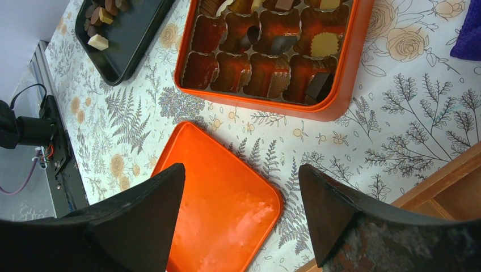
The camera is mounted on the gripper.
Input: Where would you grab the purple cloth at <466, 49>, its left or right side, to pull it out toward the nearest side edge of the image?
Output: Right
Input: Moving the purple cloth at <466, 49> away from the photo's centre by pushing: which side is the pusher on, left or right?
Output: Left
